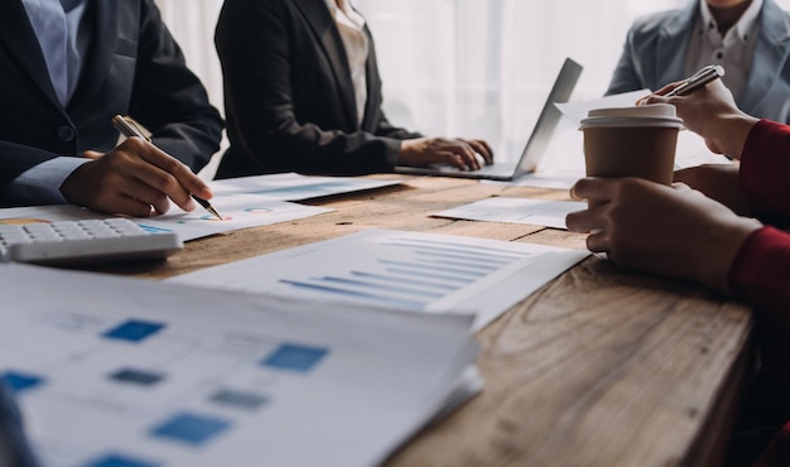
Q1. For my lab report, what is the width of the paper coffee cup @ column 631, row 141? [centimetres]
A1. 7.5 centimetres

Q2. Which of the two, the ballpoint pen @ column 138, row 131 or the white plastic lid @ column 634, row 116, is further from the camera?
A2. the ballpoint pen

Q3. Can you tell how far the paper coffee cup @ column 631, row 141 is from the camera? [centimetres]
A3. 87.2 centimetres

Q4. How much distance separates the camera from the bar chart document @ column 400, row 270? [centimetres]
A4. 81.3 centimetres

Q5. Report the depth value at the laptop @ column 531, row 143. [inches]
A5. 58.5 inches

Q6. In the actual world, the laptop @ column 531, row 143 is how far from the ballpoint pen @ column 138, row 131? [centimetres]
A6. 58.6 centimetres

